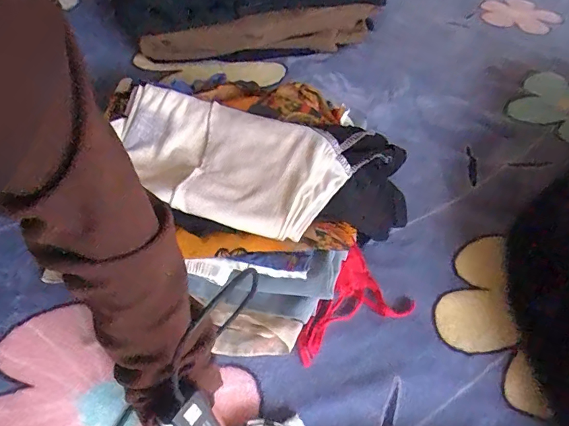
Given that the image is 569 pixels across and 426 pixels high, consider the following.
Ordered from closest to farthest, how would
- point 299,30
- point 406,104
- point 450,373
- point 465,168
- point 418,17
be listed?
point 450,373 < point 465,168 < point 406,104 < point 299,30 < point 418,17

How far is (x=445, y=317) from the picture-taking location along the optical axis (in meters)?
0.41

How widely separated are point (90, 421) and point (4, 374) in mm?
89

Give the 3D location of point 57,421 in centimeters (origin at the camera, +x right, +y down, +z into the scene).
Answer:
(-19.2, 17.6, 36.2)

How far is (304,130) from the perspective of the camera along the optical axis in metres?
0.45

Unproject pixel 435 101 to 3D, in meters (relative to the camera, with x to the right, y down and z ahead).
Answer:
(0.229, -0.169, 0.650)

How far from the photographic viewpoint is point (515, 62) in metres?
0.77

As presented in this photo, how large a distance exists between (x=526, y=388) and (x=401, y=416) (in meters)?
0.11

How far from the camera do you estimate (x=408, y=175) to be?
1.756 ft

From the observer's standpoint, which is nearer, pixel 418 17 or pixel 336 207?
pixel 336 207

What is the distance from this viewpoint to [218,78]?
1.782 ft

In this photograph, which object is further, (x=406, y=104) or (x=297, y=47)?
(x=297, y=47)

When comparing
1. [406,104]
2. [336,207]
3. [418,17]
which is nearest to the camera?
[336,207]

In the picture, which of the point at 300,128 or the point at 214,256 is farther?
the point at 300,128

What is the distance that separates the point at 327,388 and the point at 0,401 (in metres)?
0.28

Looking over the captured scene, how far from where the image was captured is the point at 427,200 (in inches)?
20.19

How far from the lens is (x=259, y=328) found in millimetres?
403

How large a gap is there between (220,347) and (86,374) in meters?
0.12

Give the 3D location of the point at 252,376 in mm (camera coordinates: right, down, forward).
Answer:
(-30, 151, 398)

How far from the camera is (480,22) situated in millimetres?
809

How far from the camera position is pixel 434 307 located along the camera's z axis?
0.42 m

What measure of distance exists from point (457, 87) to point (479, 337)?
431mm

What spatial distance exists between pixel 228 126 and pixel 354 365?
0.27 meters
